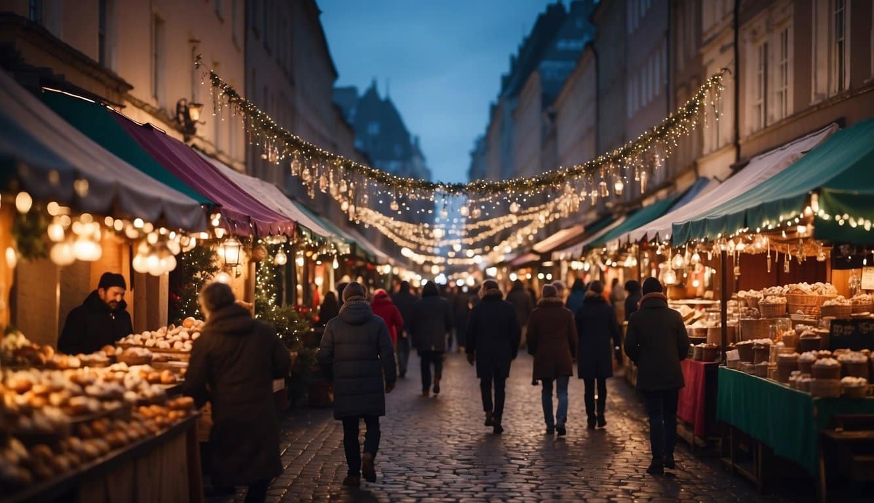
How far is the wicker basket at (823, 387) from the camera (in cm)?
927.3
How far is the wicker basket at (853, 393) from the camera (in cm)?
928.1
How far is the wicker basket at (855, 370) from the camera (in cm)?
967.2
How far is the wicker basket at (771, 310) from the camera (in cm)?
1314.8
